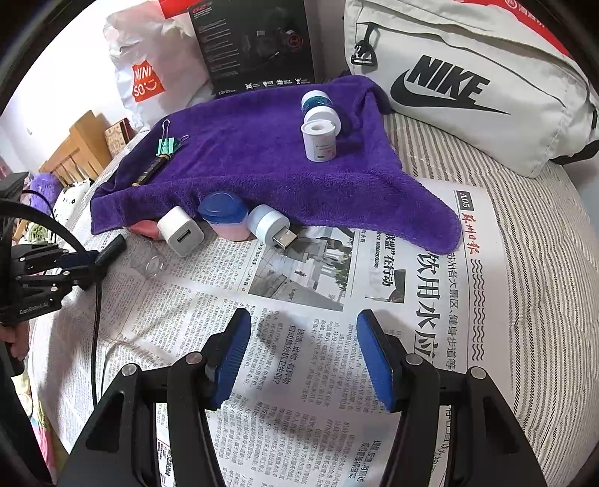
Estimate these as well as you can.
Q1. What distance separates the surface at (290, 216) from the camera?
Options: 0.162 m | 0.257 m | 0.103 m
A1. 0.162 m

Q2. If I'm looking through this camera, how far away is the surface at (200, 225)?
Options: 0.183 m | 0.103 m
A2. 0.183 m

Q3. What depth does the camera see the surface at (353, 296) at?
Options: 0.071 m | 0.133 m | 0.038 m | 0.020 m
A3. 0.133 m

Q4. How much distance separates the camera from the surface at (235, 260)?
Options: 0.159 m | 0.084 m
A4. 0.159 m

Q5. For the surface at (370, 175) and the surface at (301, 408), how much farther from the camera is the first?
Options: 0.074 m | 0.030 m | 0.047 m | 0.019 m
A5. 0.030 m

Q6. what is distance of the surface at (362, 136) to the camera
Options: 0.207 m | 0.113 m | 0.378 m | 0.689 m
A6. 0.207 m

